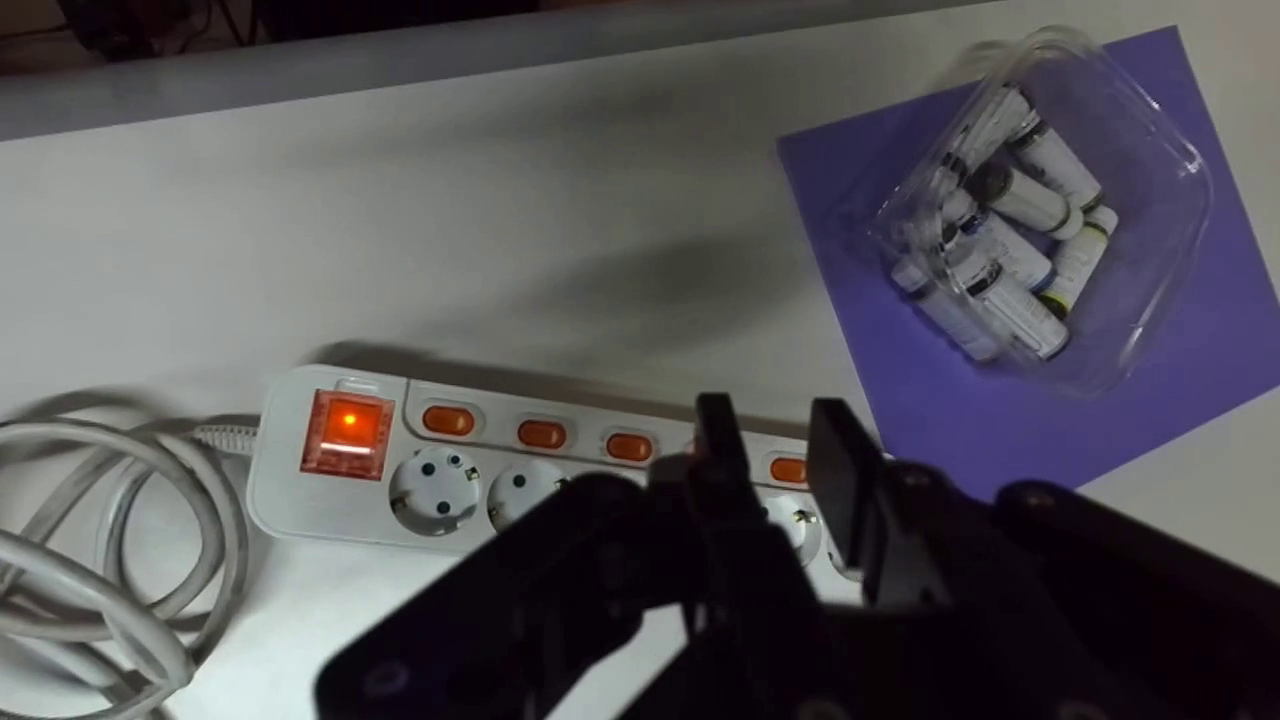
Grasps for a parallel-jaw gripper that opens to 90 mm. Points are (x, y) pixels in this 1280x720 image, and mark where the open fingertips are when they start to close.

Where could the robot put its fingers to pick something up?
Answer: [[1016, 143], [1025, 253]]

